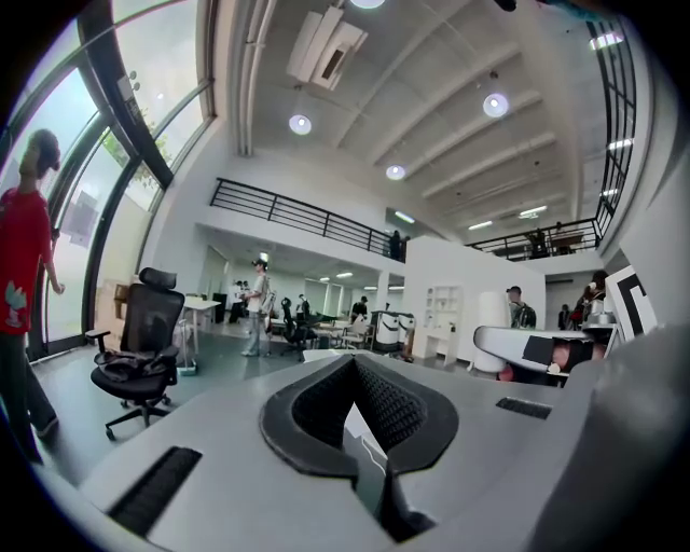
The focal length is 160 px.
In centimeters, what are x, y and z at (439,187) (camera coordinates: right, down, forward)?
(341.2, -334.6, 525.9)

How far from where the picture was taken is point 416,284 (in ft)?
15.510

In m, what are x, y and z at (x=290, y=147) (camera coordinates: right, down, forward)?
(-1.696, -3.757, 3.896)

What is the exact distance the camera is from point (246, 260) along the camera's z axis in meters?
6.372

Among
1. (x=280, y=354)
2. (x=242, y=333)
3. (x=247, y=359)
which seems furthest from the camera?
(x=242, y=333)

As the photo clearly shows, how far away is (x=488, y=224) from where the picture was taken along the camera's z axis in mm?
6056

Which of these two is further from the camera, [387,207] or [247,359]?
[387,207]

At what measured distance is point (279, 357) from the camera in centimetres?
265.7

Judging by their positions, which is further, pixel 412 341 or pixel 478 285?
pixel 412 341

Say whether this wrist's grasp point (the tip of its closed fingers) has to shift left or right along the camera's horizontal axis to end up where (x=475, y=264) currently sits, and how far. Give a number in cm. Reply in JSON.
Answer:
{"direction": "right", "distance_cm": 303.5}

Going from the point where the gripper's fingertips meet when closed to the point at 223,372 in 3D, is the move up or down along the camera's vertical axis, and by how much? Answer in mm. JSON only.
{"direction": "down", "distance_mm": 1192}

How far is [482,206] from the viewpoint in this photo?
545.8 cm

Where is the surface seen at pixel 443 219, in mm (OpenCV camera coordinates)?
(4391, -2608, 6730)

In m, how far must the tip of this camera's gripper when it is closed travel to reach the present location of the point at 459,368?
4.032

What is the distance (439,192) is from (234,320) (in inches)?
356.87

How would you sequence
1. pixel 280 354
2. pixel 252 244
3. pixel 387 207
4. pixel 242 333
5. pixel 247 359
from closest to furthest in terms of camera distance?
pixel 247 359 → pixel 280 354 → pixel 242 333 → pixel 252 244 → pixel 387 207

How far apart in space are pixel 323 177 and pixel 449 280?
4.548 m

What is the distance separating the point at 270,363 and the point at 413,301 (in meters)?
4.058

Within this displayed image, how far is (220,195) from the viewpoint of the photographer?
10.369ft

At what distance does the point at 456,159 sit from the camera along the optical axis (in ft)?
13.303

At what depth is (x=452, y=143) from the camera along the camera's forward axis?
345.1cm

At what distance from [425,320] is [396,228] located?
430.2 cm

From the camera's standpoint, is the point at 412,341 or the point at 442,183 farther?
the point at 442,183

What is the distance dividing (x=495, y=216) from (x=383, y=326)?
6816mm

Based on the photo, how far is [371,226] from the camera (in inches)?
200.33

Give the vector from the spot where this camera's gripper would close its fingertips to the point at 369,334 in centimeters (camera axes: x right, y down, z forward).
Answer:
(53.0, 149.9, 400.4)

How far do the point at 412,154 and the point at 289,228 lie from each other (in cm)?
453.5
